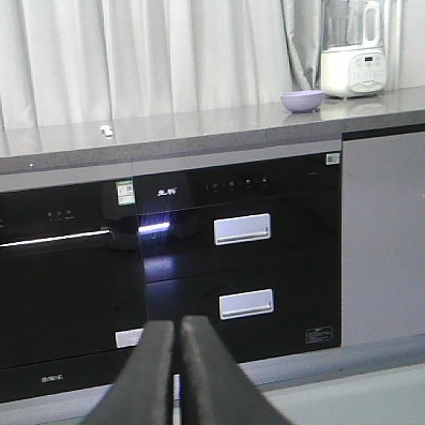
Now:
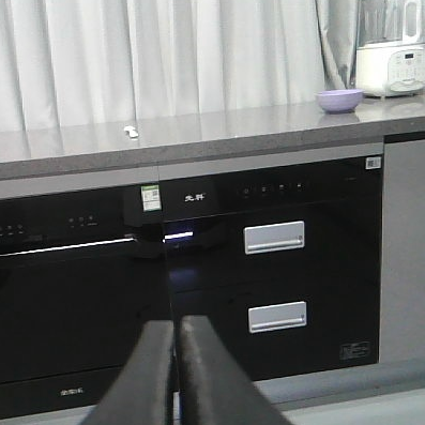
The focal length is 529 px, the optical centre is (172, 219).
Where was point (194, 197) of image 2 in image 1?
[166, 192]
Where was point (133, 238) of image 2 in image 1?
[109, 230]
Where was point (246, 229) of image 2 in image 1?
[216, 222]
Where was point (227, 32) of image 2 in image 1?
[198, 36]
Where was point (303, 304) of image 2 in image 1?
[270, 292]
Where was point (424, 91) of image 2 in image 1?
[384, 92]
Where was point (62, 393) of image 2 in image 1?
[43, 380]
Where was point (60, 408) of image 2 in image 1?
[41, 394]
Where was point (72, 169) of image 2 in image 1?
[50, 166]
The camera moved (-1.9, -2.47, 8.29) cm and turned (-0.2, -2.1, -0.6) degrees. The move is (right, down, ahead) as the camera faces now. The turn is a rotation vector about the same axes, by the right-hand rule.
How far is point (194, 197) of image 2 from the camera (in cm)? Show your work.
In image 1: (166, 192)
Lens distortion: small
With the camera's turn undone = (166, 192) rotated by (0.2, 2.1, 0.6) degrees = (186, 190)
Parallax in x = 186 - 194 = -8 px, too small to triangulate
Depth by eye ~ 135.7 cm
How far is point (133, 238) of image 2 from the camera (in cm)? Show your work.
In image 1: (109, 230)
Lens distortion: small
With the camera's turn undone = (109, 230) rotated by (0.2, 2.1, 0.6) degrees = (128, 228)
Parallax in y = 228 - 238 = -10 px
Pixels from centre = 228 - 219 = 9 px
Depth = (focal length * move down - pixels from centre * move ahead) / parallax = (529 * (-2.47) - 9 * 8.29) / (-10) = (-1306.63 - 74.61) / (-10) = -1381.24 / (-10) = 138.1 cm
